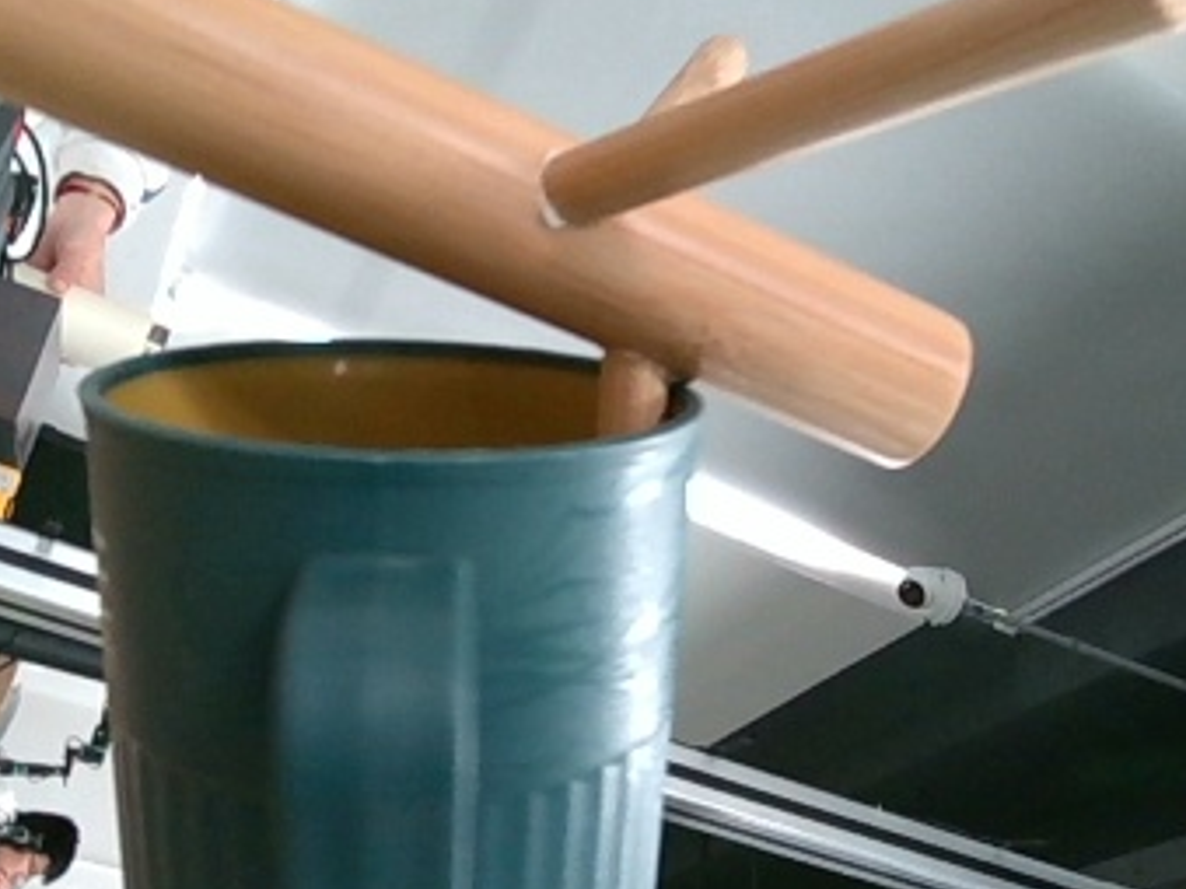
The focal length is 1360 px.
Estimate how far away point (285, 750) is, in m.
0.13
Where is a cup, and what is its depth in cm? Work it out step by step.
Position in the image: (523, 750)
Edges: (120, 796), (662, 778)
Size in pixels = √((662 − 120)² + (796 − 778)²) = 542 px
Real size ≈ 6.3 cm
Depth = focal length × real size ÷ size in pixels = 1360 × 6.3 ÷ 542 = 15.8 cm
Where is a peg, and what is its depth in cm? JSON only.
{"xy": [872, 68], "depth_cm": 13.6}
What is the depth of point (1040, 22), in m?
0.12
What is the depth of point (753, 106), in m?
0.15
